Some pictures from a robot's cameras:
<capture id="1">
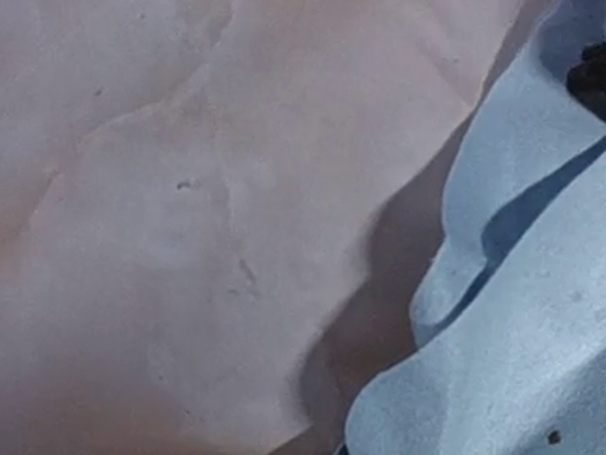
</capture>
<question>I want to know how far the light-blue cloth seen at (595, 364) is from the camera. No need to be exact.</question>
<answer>0.10 m</answer>
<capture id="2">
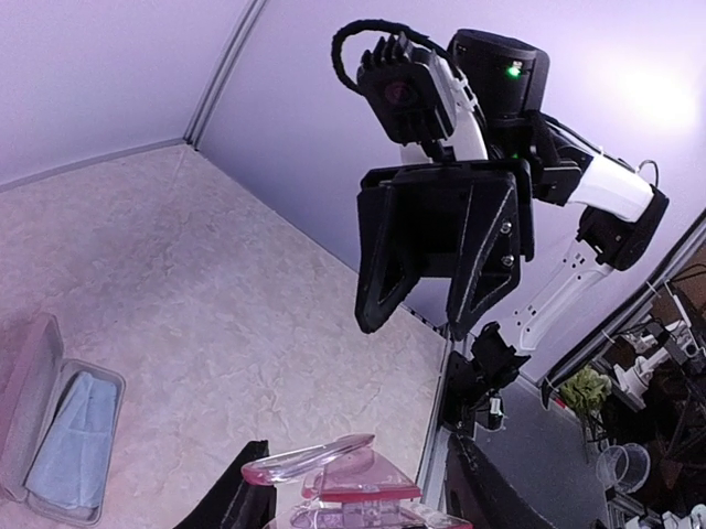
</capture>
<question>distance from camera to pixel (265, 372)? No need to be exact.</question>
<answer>0.47 m</answer>
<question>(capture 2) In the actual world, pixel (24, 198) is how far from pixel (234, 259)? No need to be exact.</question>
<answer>0.35 m</answer>
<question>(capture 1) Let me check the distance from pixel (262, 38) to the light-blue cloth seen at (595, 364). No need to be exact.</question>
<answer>0.07 m</answer>
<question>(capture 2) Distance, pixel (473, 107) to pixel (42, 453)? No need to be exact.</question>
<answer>0.41 m</answer>
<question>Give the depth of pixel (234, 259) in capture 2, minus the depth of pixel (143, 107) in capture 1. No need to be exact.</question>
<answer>0.51 m</answer>
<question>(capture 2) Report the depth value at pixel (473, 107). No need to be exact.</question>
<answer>0.19 m</answer>
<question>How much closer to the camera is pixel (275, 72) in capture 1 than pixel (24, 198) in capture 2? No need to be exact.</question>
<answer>0.33 m</answer>
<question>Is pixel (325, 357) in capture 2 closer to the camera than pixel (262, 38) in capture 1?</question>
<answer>no</answer>
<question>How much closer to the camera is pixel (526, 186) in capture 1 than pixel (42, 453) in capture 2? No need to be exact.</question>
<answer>0.14 m</answer>
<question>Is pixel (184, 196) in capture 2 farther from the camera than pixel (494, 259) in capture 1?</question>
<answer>yes</answer>
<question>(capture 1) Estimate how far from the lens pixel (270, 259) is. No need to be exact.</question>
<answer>0.09 m</answer>
